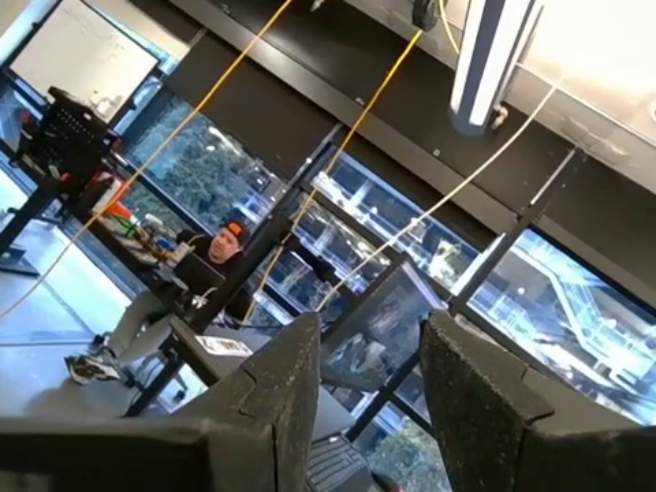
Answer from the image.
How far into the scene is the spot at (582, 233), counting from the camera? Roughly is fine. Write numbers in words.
ten feet
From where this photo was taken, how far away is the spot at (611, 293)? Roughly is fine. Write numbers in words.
ten feet
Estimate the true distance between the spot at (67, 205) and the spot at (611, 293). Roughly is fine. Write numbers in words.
eleven feet
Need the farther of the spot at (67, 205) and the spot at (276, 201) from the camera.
the spot at (276, 201)
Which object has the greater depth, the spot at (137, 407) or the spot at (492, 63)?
the spot at (137, 407)
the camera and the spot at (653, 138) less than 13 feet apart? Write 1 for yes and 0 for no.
1
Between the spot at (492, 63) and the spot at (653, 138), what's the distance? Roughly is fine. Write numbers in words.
five feet
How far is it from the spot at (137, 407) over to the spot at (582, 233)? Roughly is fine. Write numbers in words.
ten feet
